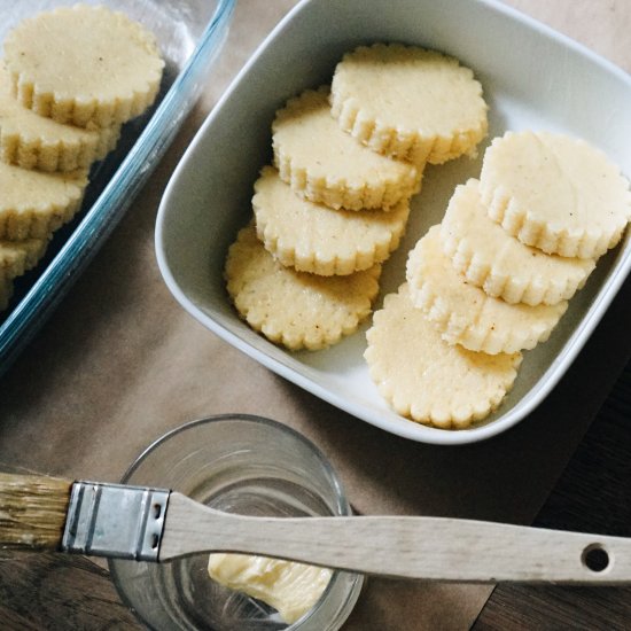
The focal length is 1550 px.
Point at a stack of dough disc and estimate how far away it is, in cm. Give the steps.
Pixel: (344, 189)
Endpoints: (259, 329), (431, 52)
Span in the image = √((431 - 259)² + (329 - 52)²) = 326 px
Physical span ≈ 13.3 cm
Distance = focal length × physical span / span in the image = 1550 × 13.3 / 326 = 63.2 cm
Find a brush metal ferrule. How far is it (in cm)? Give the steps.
Pixel: (115, 521)
Endpoints: (65, 521), (163, 521)
Span in the image = 163 - 65 = 98 px
Physical span ≈ 3.3 cm
Distance = focal length × physical span / span in the image = 1550 × 3.3 / 98 = 52.2 cm
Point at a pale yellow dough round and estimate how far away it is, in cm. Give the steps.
Pixel: (473, 305)
Endpoints: (407, 267), (544, 341)
Span in the image = √((544 - 407)² + (341 - 267)²) = 156 px
Physical span ≈ 6.0 cm
Distance = focal length × physical span / span in the image = 1550 × 6.0 / 156 = 59.6 cm
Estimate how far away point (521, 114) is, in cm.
65.7
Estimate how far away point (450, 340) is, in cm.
60.5
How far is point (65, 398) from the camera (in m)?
0.651
